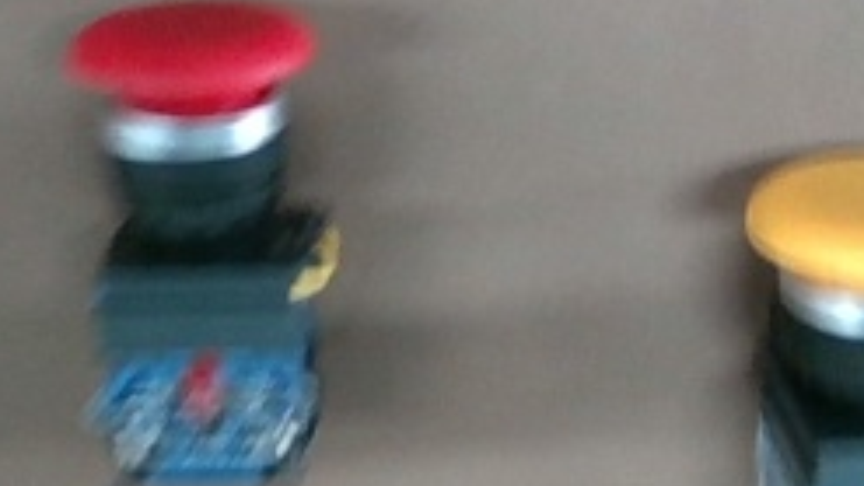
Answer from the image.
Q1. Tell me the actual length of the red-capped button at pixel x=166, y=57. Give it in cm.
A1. 3.8

